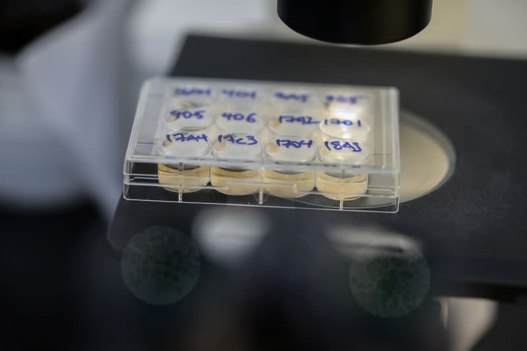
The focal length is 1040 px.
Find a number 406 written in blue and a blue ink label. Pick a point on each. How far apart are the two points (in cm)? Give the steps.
Number 406 written in blue: pixel (240, 116), depth ≈ 53.0 cm
Blue ink label: pixel (186, 137), depth ≈ 50.7 cm
Gap across the image ≈ 2.8 cm
Depth gap = 53.0 − 50.7 = 2.3 cm
Distance = √(gap across the image² + depth gap²) = √(2.8² + 2.3²) = 3.6 cm
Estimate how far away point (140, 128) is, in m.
0.517
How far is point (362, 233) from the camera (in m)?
0.489
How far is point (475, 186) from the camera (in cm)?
51.5
